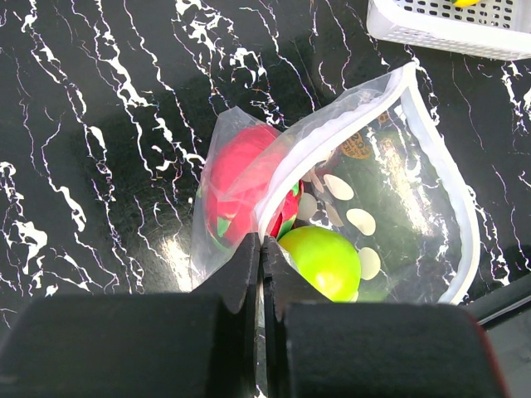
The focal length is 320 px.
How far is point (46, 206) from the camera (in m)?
0.348
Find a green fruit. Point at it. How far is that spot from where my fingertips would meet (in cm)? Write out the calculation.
Where the fingertips would meet: at (262, 244), depth ~ 14.9 cm
Green fruit: at (325, 257), depth ~ 27.5 cm
Ahead = object depth - fingertip depth = 27.5 - 14.9 = 12.6 cm
Right of the fingertips ~ 5.2 cm
Down from the fingertips ~ 2.8 cm
Straight-line distance = sqrt(ahead**2 + right**2 + down**2) = sqrt(12.6**2 + 5.2**2 + 2.8**2) = 13.9 cm
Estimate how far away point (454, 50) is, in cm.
38.2
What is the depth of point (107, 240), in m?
0.355
